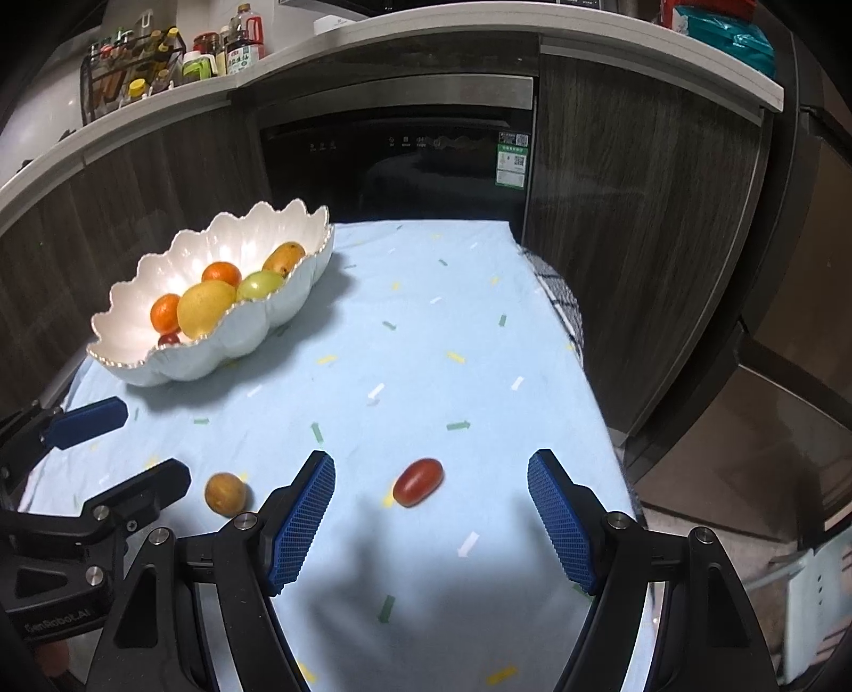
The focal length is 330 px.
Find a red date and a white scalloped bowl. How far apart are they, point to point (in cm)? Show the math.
Red date: pixel (418, 482), depth: about 15.9 cm
White scalloped bowl: pixel (190, 246), depth: about 32.0 cm
Difference across the image: about 37.2 cm
Depth difference = 32.0 - 15.9 = 16.1 cm
Total distance = sqrt(difference across the image^2 + depth difference^2) = sqrt(37.2^2 + 16.1^2) = 40.5 cm
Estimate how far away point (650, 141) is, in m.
0.269
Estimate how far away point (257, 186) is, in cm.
62.1
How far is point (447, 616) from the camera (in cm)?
12.0
